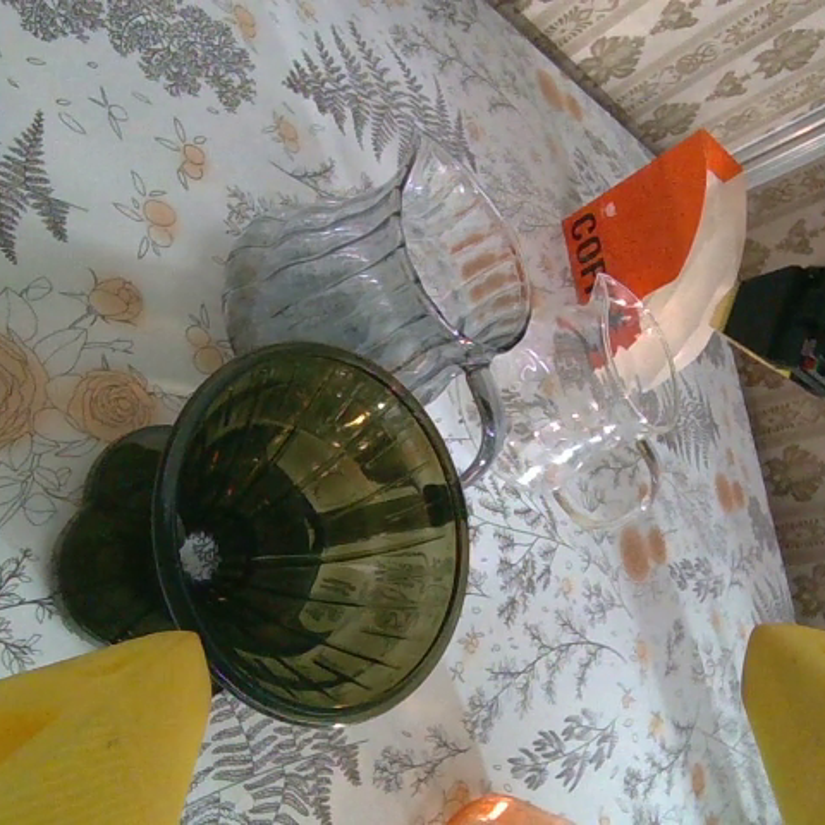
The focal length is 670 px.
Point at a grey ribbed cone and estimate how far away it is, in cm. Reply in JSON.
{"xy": [373, 275], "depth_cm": 23.1}
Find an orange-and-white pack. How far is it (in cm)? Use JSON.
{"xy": [647, 232], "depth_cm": 47.6}
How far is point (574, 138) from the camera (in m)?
0.607
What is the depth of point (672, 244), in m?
0.461
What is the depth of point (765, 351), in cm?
40.3
